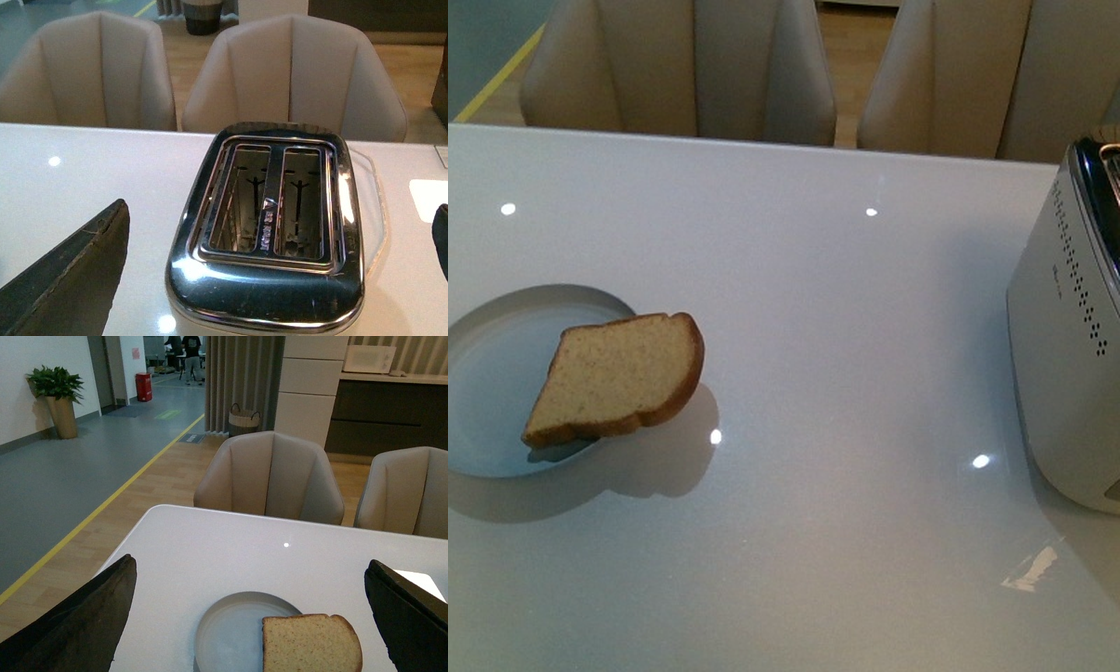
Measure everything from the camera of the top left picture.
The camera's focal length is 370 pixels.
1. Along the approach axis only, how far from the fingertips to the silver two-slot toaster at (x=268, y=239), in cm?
13.7 cm or so.
